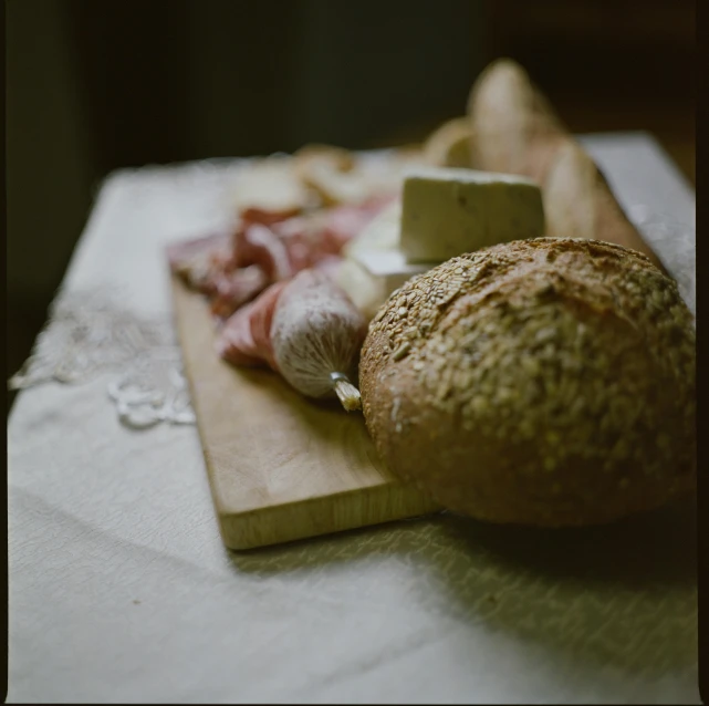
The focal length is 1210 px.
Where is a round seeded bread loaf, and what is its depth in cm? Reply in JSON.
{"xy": [535, 384], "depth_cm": 65.4}
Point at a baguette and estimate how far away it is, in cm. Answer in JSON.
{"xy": [545, 158], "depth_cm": 100.7}
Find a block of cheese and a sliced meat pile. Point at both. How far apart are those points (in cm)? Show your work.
Block of cheese: pixel (466, 211), depth ≈ 85.8 cm
Sliced meat pile: pixel (263, 268), depth ≈ 97.5 cm
Gap in the image plane ≈ 15.6 cm
Depth gap = 97.5 - 85.8 = 11.7 cm
Straight-line distance = √(gap in the image plane² + depth gap²) = √(15.6² + 11.7²) = 19.5 cm
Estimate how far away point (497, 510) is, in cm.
67.1
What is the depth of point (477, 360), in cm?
67.2
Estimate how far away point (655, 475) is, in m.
0.659
